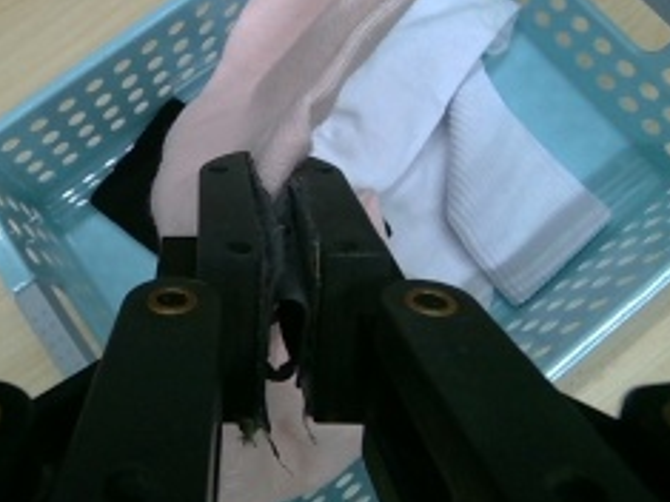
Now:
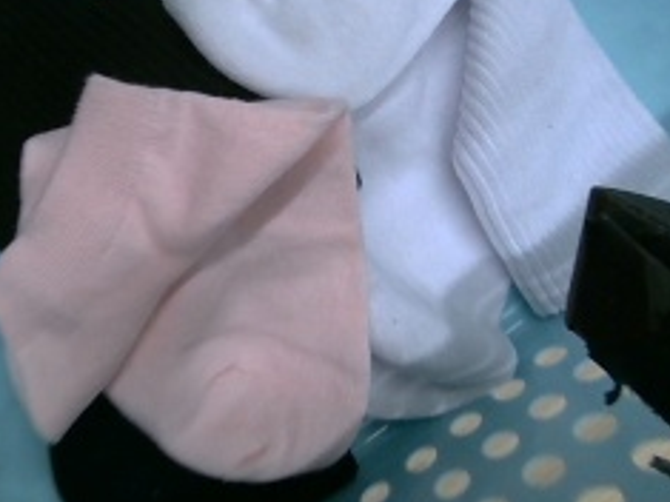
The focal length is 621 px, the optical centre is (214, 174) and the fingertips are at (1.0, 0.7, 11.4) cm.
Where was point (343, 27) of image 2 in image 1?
[371, 147]
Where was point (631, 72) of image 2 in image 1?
[562, 153]
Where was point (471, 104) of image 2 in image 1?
[453, 182]
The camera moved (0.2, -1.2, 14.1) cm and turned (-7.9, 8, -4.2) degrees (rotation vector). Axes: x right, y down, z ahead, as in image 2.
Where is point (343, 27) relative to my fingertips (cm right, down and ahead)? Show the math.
In image 1: (371, 147)
Lens distortion: small
Corrected for the turn = (371, 147) rotated by (7.9, -8, 4.2) degrees = (287, 70)
Shift in x = 287 - 343 = -56 px
Pixels from centre = 287 - 214 = 73 px
Depth = (focal length * move right - pixels from centre * move ahead) / shift = (621 * 0.2 - 73 * 14.1) / (-56) = (124.2 - 1029.3) / (-56) = -905.1 / (-56) = 16.2 cm
Right of the camera = (x - centre x) * depth / focal length = (343 - 214) * 16.2 / 621 = 3.4 cm
Down from the camera = (y - centre y) * depth / focal length = (27 - 174) * 16.2 / 621 = -3.8 cm
Offset = (right, down, depth) - fingertips = (3.4, -3.8, 16.2) - (1.0, 0.7, 11.4) = (2.4, -4.5, 4.8) cm
Between the fingers? no
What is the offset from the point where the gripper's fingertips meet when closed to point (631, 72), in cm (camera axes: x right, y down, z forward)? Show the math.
In image 1: (562, 153)
Lens distortion: small
Corrected for the turn = (562, 153) rotated by (7.9, -8, 4.2) degrees = (462, 92)
Shift in x = 462 - 631 = -169 px
Pixels from centre = 462 - 214 = 248 px
Depth = (focal length * move right - pixels from centre * move ahead) / shift = (621 * 0.2 - 248 * 14.1) / (-169) = (124.2 - 3496.8) / (-169) = -3372.6 / (-169) = 20.0 cm
Right of the camera ~ 13.6 cm
Down from the camera ~ -3.3 cm
Offset = (right, down, depth) - fingertips = (13.6, -3.3, 20.0) - (1.0, 0.7, 11.4) = (12.6, -4.0, 8.6) cm
Between the fingers? no
